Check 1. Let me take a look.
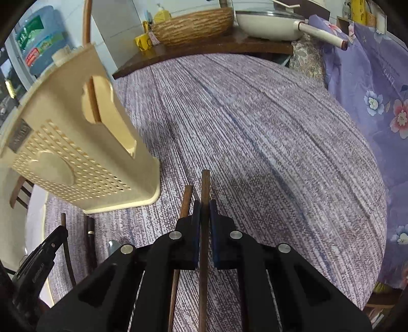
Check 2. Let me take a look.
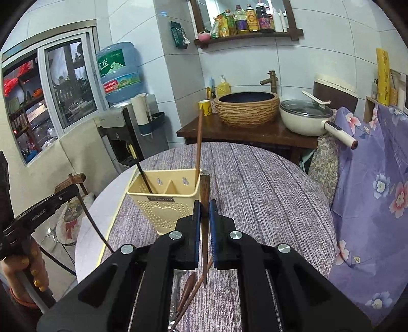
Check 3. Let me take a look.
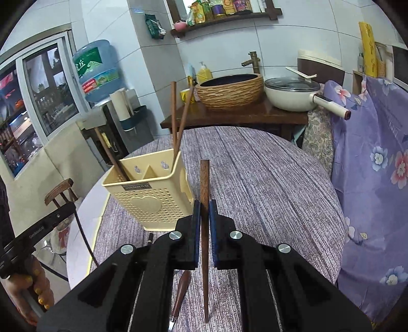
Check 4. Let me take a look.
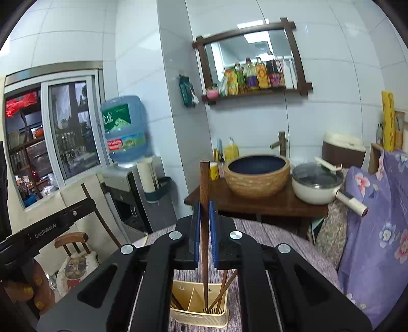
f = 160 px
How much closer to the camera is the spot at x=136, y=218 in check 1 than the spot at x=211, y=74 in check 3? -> 33.4 inches
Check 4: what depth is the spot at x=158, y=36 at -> about 27.0 inches
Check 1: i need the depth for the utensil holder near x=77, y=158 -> about 3.4 inches
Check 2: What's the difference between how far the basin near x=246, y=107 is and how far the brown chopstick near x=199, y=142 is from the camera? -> about 16.4 inches
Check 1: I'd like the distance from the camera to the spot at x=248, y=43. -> about 16.4 inches
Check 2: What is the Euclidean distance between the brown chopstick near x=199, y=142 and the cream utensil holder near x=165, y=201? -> about 4.8 inches
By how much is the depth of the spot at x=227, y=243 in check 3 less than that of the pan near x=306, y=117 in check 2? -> 18.7 inches
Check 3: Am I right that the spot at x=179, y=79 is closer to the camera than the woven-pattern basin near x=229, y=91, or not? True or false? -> false
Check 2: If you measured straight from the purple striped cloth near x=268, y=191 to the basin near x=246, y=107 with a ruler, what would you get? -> about 17.7 inches
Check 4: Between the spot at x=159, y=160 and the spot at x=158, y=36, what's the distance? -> about 31.5 inches
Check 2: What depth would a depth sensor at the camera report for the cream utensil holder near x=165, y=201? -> about 10.5 inches
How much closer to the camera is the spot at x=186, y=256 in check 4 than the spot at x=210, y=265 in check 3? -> 6.5 inches
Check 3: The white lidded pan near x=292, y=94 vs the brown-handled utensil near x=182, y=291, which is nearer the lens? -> the brown-handled utensil
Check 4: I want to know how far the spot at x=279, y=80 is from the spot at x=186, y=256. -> about 38.3 inches
